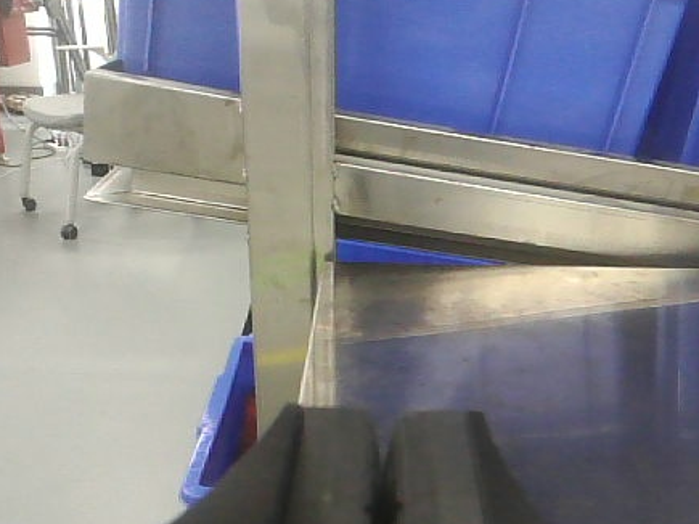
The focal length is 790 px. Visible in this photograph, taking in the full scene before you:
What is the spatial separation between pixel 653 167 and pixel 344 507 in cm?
61.3

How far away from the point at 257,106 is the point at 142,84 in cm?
10.8

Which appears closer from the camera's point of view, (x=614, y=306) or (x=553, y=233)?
(x=614, y=306)

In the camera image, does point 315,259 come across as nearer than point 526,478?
No

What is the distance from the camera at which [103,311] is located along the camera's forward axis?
2.13 metres

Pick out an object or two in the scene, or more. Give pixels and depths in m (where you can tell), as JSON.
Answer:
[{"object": "wheeled stool", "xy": [50, 124]}, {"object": "upright post", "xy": [286, 166], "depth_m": 0.595}]

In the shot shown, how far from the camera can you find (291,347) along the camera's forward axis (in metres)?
0.65

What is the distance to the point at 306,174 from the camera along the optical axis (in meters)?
0.60

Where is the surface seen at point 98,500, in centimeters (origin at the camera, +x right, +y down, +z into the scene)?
(-44.7, 42.7, 142.0)

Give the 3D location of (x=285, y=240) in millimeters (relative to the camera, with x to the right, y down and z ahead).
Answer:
(-50, -17, 614)

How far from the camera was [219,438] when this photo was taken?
0.99 m

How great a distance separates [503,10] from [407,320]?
0.985ft

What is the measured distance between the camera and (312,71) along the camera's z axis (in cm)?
57.3

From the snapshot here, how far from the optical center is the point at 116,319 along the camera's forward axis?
208.4 centimetres

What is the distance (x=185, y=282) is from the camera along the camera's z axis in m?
2.30

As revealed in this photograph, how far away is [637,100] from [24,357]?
5.335ft

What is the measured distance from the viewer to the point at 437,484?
0.302 feet

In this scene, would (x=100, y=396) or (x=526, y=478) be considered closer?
(x=526, y=478)
